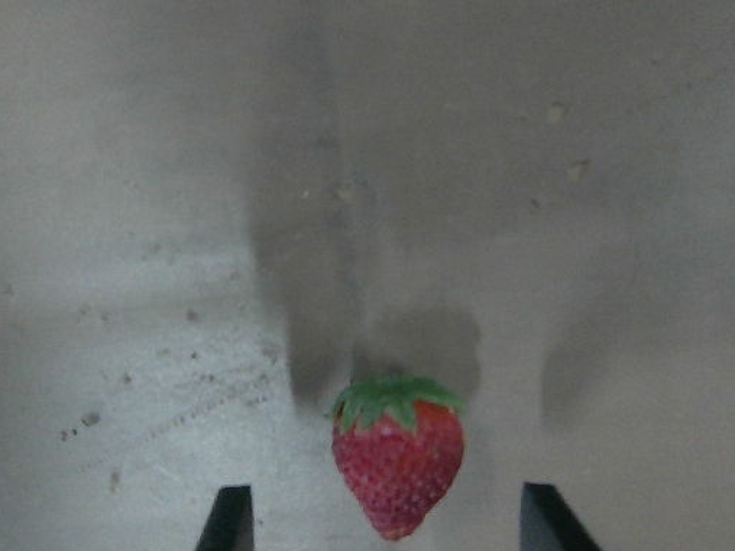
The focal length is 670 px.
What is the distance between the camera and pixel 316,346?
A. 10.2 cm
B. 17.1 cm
B
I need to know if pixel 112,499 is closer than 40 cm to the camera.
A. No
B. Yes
B
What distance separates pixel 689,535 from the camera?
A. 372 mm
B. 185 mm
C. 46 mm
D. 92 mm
B
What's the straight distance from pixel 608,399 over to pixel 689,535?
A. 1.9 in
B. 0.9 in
A
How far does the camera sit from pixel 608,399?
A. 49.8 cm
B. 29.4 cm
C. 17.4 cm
C
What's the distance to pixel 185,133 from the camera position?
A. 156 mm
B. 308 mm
A
